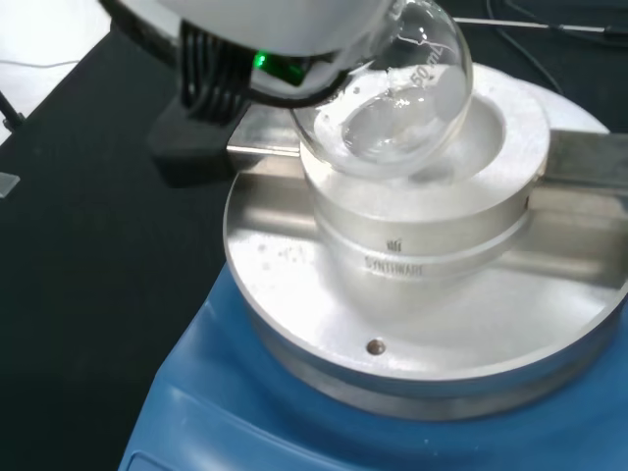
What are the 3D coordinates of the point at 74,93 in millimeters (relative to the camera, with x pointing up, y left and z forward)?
(106, 179, 447)

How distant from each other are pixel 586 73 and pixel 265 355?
29.3 cm

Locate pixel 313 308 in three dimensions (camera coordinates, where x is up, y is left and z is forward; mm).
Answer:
(-23, 1, 186)

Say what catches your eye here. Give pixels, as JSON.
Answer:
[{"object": "small round-bottom flask", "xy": [392, 98]}]

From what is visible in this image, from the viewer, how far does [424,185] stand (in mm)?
179

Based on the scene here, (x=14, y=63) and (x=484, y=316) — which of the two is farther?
(x=14, y=63)

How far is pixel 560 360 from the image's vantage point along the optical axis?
174 millimetres

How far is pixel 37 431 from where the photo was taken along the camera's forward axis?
0.276 m

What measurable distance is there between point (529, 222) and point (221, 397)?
0.117 metres

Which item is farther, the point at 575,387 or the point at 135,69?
the point at 135,69

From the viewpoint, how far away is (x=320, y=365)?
0.180 metres

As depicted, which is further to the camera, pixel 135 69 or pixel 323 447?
pixel 135 69

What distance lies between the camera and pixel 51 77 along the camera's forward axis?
169.6 centimetres

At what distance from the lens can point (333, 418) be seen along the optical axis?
197 millimetres

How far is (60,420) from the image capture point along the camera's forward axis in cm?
27.8

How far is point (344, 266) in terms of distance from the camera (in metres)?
0.195

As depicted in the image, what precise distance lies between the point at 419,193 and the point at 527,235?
0.042 m

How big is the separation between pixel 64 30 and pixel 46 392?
177.0 cm
